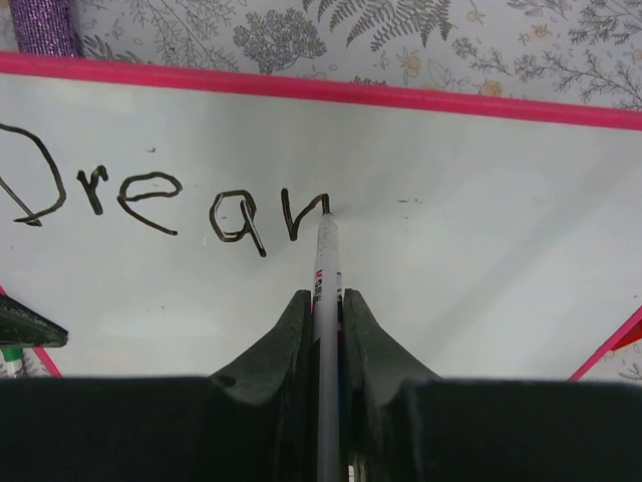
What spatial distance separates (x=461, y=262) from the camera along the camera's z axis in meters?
0.206

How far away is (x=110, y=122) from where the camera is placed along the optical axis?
156mm

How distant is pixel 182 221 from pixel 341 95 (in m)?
0.089

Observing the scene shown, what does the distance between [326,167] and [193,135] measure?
51mm

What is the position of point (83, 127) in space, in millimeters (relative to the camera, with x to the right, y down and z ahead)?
(-85, -41, 157)

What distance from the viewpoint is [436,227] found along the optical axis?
19.0 cm

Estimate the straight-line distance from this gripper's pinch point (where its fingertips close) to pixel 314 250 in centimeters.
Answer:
5.4

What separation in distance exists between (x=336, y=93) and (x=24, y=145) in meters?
0.118

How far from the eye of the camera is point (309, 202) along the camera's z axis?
18.1 centimetres

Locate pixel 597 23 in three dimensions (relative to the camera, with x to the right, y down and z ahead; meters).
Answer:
(0.248, -0.195, 0.382)

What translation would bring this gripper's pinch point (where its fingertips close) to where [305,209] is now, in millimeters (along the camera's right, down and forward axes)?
(-9, -33, 35)

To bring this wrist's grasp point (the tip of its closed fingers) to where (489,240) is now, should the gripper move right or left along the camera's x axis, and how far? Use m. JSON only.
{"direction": "right", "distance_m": 0.074}

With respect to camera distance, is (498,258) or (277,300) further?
(277,300)

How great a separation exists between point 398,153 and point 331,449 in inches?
4.42

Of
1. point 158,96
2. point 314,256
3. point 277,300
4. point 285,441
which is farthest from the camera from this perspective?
point 277,300

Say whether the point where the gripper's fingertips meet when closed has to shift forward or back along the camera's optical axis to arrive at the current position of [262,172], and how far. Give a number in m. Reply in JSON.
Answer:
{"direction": "forward", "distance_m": 0.022}

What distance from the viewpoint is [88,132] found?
0.159 metres

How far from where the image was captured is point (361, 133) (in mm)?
159

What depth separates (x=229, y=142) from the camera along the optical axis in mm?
161

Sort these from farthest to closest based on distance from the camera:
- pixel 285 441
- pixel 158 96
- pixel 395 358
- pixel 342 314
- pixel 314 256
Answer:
pixel 314 256
pixel 158 96
pixel 342 314
pixel 395 358
pixel 285 441

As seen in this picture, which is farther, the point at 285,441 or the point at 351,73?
the point at 351,73

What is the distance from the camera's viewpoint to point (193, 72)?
0.146 m

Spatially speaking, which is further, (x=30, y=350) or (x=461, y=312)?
(x=30, y=350)

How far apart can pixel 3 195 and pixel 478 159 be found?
0.630 ft

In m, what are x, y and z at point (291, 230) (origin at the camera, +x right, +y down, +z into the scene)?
(-0.013, -0.005, 0.192)

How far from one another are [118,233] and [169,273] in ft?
0.102

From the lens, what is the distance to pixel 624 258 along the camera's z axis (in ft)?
0.669
